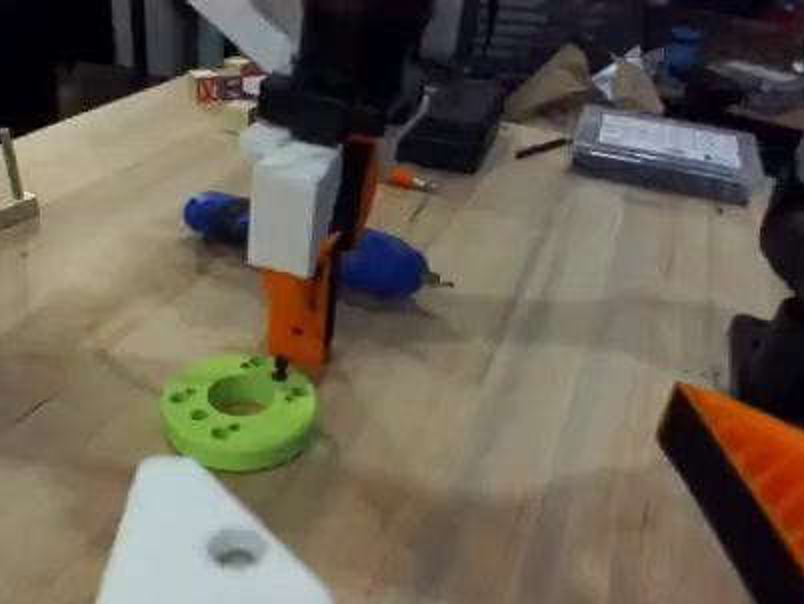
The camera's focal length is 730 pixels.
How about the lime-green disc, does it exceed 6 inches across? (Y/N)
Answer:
N
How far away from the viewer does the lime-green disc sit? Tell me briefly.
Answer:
Estimated at 15.8 inches.
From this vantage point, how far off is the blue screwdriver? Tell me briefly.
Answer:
20.8 inches.
